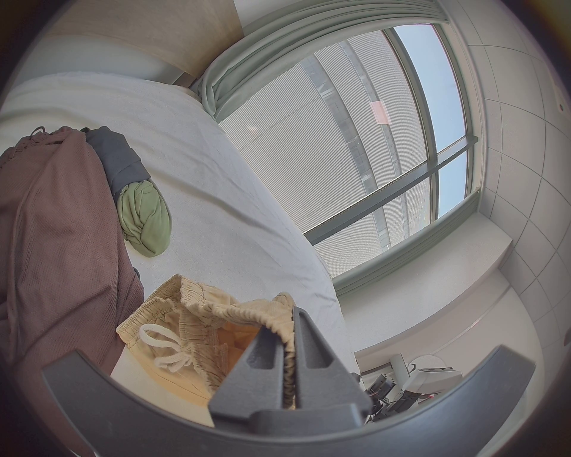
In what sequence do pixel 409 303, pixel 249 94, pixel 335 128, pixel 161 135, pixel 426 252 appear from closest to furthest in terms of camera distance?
pixel 161 135, pixel 249 94, pixel 335 128, pixel 409 303, pixel 426 252

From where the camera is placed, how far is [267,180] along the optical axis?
1.245 m

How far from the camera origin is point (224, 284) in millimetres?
323

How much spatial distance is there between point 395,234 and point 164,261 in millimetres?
2096

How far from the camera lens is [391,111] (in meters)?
0.961

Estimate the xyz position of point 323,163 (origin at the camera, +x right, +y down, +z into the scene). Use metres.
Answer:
(0.313, -0.542, 1.209)

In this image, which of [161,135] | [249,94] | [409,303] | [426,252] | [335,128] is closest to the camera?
[161,135]

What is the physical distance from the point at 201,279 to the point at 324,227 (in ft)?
4.497

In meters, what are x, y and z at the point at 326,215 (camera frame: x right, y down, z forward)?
(0.407, -0.126, 1.515)

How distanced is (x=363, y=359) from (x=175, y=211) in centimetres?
231.4

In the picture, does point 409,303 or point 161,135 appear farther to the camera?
point 409,303

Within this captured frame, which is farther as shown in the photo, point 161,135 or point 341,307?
point 341,307

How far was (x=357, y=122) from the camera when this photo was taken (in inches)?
40.21

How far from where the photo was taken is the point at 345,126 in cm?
104.2

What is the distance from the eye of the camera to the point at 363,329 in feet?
5.230

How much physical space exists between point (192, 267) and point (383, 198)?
1578 millimetres

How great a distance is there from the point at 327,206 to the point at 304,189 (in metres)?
0.301

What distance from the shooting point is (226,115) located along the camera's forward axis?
33.71 inches

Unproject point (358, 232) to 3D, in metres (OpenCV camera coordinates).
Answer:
(0.774, 0.040, 1.541)

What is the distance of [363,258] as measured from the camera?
5.809 ft

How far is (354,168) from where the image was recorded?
1256 mm

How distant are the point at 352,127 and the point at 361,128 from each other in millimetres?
85

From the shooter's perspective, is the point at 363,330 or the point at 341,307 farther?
the point at 341,307
